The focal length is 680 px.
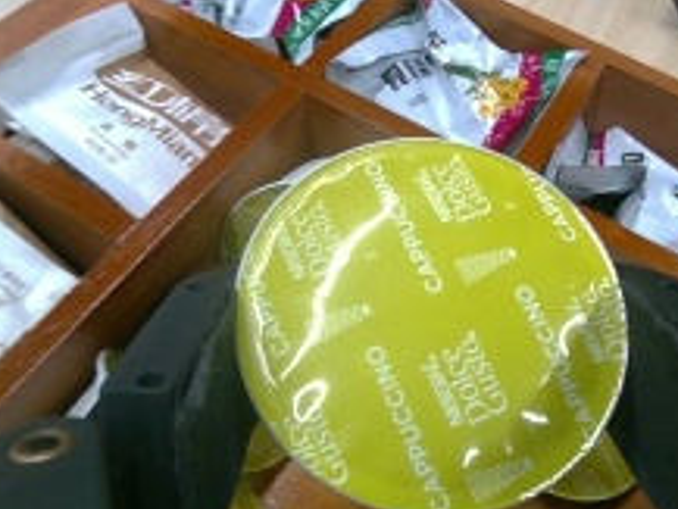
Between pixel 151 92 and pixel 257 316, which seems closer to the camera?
pixel 257 316

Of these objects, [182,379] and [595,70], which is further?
[595,70]

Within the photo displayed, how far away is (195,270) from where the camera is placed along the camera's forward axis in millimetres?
171

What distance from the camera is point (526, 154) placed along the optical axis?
0.180 meters

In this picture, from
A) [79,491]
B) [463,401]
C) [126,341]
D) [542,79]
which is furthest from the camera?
[542,79]

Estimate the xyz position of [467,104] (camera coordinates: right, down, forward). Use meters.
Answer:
(0.038, -0.044, 0.199)

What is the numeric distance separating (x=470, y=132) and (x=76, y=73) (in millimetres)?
110

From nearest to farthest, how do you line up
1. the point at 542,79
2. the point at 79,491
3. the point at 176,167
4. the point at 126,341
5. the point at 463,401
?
the point at 79,491
the point at 463,401
the point at 126,341
the point at 176,167
the point at 542,79

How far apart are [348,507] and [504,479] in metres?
0.094

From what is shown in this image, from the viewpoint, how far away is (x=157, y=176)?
0.580 ft

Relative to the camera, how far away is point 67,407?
0.483 feet

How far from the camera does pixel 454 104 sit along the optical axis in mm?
201

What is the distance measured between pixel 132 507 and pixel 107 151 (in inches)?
4.83

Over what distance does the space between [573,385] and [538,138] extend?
0.112 metres

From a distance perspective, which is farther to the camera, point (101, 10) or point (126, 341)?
point (101, 10)

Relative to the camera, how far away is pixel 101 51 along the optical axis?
0.630 ft

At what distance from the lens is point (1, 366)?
134mm

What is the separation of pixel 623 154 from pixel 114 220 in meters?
0.147

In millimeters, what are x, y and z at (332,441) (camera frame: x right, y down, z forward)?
(-1, 24, 85)

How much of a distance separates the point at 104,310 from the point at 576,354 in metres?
0.101

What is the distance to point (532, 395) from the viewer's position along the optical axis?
0.278 feet

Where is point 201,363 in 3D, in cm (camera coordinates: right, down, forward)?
(-1.6, 1.3, 7.9)

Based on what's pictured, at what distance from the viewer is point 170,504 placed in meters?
0.071
